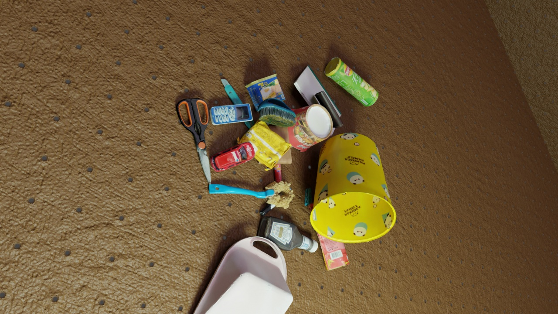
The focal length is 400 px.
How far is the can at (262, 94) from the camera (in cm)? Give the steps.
Endpoints: (250, 98), (280, 86)
Real size ≈ 9.4 cm
Apparent size = √((280 - 250)² + (98 - 86)²) = 32 px
Depth = focal length × real size / apparent size = 400 × 9.4 / 32 = 117.5 cm
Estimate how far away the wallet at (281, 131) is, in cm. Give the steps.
Endpoints: (277, 126), (287, 164)
Real size ≈ 11.3 cm
Apparent size = √((287 - 277)² + (164 - 126)²) = 39 px
Depth = focal length × real size / apparent size = 400 × 11.3 / 39 = 115.9 cm
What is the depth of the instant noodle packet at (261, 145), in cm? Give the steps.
Endpoints: (247, 131), (279, 161)
Real size ≈ 12.1 cm
Apparent size = √((279 - 247)² + (161 - 131)²) = 44 px
Depth = focal length × real size / apparent size = 400 × 12.1 / 44 = 110.0 cm
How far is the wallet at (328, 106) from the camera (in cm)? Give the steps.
Endpoints: (319, 92), (340, 127)
Real size ≈ 12.8 cm
Apparent size = √((340 - 319)² + (127 - 92)²) = 41 px
Depth = focal length × real size / apparent size = 400 × 12.8 / 41 = 124.9 cm
